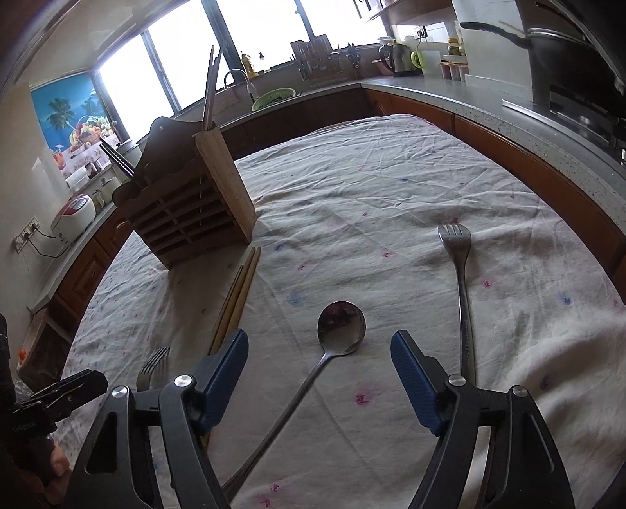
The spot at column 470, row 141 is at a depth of 37.3 centimeters.
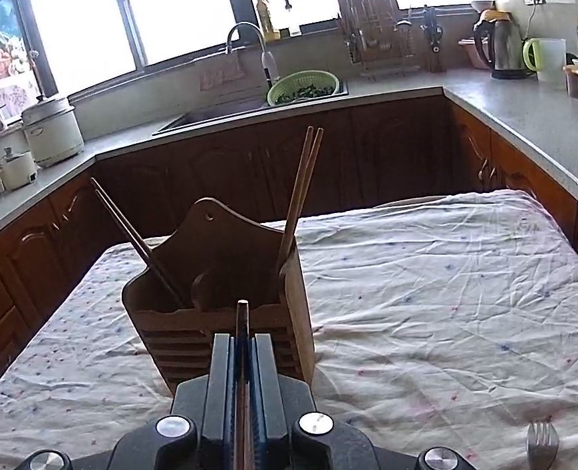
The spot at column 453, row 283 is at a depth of 46.5 centimeters.
